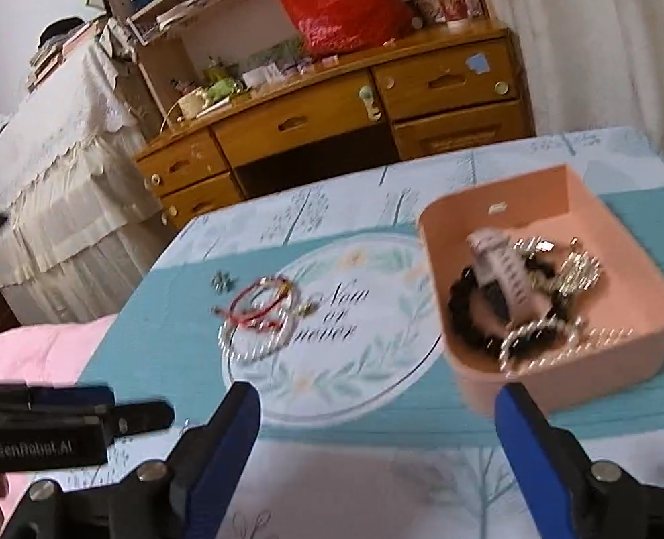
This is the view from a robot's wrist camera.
Question: what depth is the spot at pixel (565,264) at
Report lengths in inches. Just the number.
Answer: 9.9

Question: How far are the spot at pixel (650,13) and the spot at pixel (123,94) from each other (inches)? Just the number.
Answer: 59.8

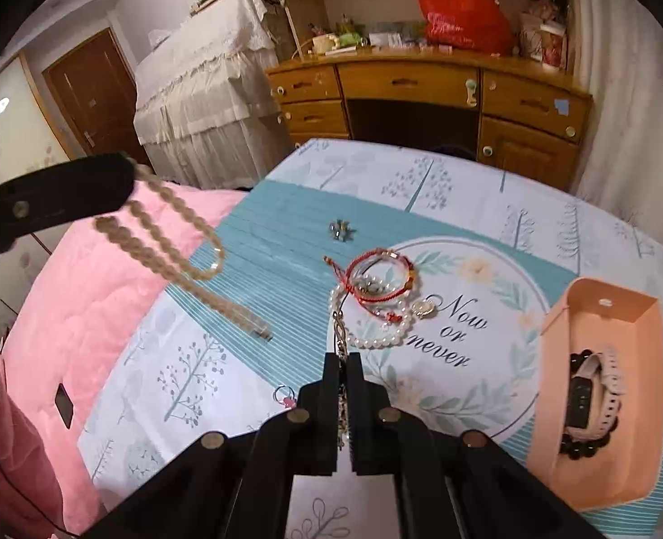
Question: what depth is the spot at pixel (209,407) at
Report lengths in inches. Just the number.
Answer: 8.4

Question: How far are the spot at pixel (522,317) and the spot at pixel (209,407) from each other (inches)? Just the number.
Answer: 11.6

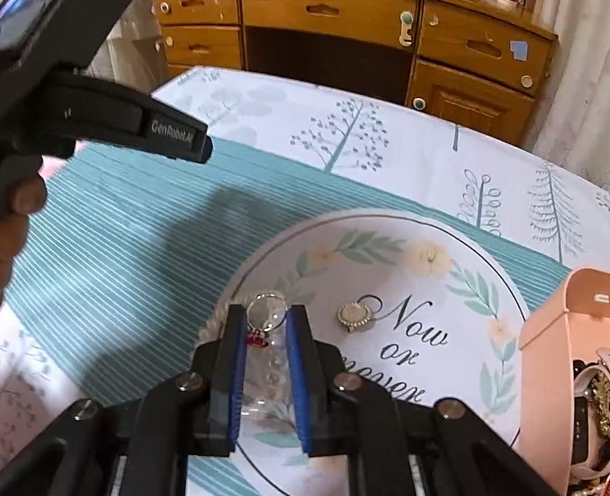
Question: what depth is the spot at pixel (345,193) at
Report lengths in inches. Just the number.
Answer: 10.0

Question: How far are the spot at pixel (198,209) and the spot at pixel (257,10) from each other (inches)? Just the number.
Answer: 32.3

